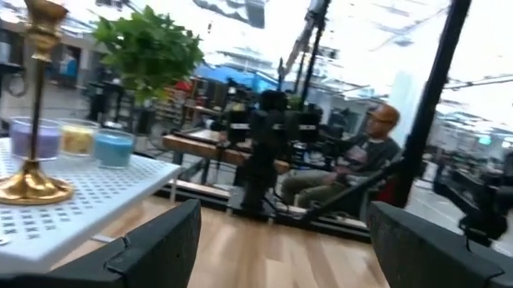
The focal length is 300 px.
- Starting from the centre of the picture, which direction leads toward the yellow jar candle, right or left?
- left
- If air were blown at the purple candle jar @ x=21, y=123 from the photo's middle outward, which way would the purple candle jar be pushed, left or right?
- left
